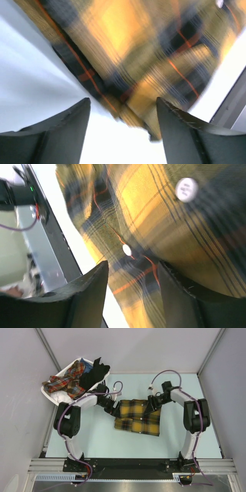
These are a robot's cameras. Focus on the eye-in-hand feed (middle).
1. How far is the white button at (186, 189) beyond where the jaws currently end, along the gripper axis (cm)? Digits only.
1.6
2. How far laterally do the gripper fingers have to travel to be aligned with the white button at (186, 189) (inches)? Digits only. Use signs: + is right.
1.5
